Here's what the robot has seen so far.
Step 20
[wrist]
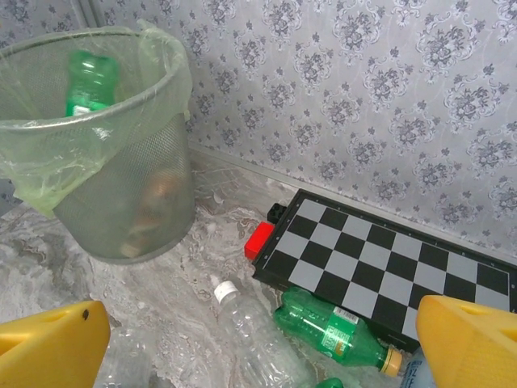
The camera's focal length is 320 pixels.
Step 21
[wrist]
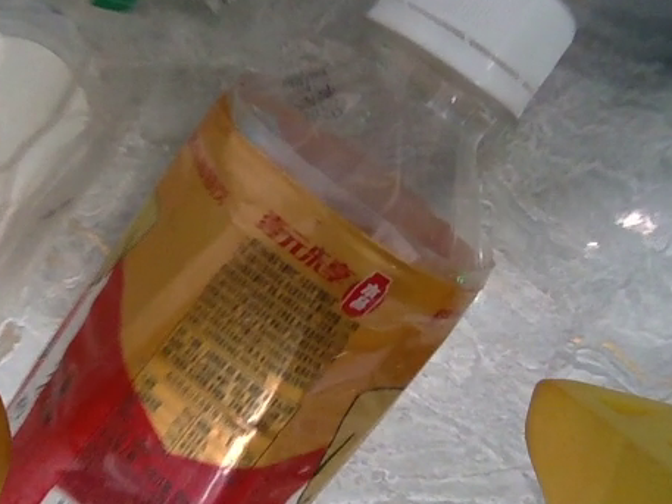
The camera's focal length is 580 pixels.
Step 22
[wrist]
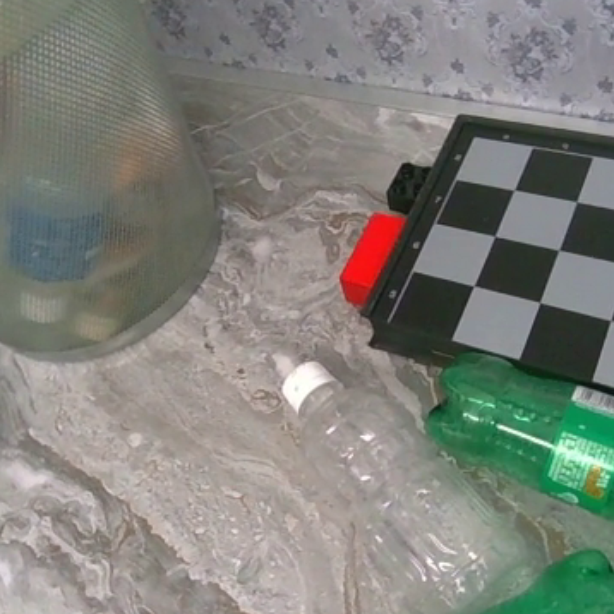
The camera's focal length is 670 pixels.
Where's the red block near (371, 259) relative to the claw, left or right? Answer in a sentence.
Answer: The red block near (371, 259) is positioned to the gripper's right.
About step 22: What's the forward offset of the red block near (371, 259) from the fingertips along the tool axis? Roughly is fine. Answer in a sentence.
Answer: Measured along the approach axis, the fingertips are short of the red block near (371, 259) by 14 inches.
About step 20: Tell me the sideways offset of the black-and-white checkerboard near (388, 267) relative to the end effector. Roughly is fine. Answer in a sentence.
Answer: To line the gripper up with the black-and-white checkerboard near (388, 267), it needs to move 7 inches to the right.
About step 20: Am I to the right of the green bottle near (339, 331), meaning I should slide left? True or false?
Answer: false
